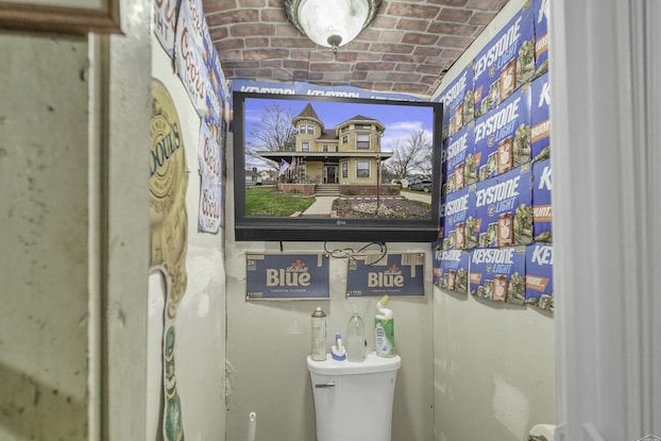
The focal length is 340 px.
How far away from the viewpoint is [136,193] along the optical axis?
0.42 metres

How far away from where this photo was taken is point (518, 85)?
1.15 meters

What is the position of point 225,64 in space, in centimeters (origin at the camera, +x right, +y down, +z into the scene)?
(-51, -77, 169)

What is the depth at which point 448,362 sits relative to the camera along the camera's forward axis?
1.68 meters

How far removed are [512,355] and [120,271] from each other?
4.11 feet

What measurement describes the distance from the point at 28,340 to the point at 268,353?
61.1 inches

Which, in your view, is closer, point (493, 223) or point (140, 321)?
point (140, 321)

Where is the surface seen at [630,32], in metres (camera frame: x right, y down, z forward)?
(0.40, -0.25, 0.45)

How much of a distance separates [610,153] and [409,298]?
1521 millimetres

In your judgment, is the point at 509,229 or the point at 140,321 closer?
the point at 140,321

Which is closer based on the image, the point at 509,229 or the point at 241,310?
the point at 509,229

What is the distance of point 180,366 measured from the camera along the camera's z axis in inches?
37.6

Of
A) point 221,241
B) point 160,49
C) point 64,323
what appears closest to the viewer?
point 64,323

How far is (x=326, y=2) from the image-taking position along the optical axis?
3.98 ft

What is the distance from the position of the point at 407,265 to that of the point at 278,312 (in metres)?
0.75

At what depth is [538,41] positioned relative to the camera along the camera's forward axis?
3.44ft

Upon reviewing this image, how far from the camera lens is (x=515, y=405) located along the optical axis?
1155 millimetres

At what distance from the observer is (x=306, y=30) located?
1.34 metres

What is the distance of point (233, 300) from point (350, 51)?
4.46ft

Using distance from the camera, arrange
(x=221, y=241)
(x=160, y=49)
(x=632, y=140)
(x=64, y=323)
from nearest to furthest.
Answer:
(x=64, y=323) → (x=632, y=140) → (x=160, y=49) → (x=221, y=241)

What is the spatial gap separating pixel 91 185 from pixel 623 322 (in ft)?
2.22

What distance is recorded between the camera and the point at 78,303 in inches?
14.7

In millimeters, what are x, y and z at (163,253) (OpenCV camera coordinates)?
(-404, 80, 827)
